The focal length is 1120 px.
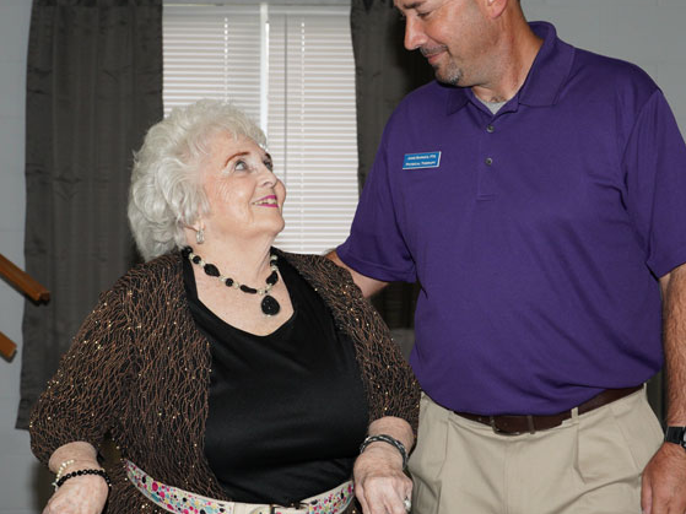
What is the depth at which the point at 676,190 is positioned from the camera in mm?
1907

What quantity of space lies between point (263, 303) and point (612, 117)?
71cm

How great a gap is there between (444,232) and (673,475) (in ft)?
1.93

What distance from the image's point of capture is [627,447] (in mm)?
1942

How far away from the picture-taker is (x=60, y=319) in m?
4.84

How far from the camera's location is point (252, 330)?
200cm

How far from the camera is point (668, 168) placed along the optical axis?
6.30 feet

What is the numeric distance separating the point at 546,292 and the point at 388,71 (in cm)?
299

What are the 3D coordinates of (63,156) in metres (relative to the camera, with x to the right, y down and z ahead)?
(-1.16, -0.42, 4.85)

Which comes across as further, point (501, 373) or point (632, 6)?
point (632, 6)

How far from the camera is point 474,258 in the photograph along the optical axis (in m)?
1.99

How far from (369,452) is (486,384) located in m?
0.26

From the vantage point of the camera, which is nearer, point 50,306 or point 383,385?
point 383,385

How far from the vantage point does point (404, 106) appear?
2.26 m

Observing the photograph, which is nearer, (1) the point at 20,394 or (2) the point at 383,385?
(2) the point at 383,385

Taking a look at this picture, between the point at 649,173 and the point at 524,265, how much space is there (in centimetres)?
27

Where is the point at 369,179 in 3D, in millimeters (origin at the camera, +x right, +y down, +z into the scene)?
(57, -161, 2356)

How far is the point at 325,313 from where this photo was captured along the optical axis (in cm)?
206

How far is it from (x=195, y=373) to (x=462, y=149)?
63cm

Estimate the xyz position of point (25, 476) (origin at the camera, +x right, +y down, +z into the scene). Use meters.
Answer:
(-1.38, 0.96, 5.02)

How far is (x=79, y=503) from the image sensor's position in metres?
1.69
